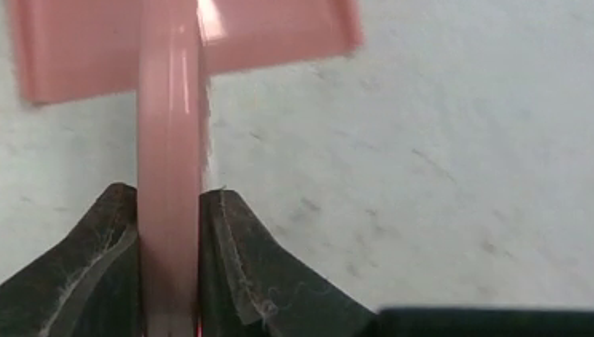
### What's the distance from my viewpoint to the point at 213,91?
around 0.294 metres

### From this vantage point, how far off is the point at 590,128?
around 0.329 metres

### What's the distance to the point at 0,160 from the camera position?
around 0.272 metres

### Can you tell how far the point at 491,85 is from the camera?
around 0.321 metres

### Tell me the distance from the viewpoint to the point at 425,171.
around 0.311 metres

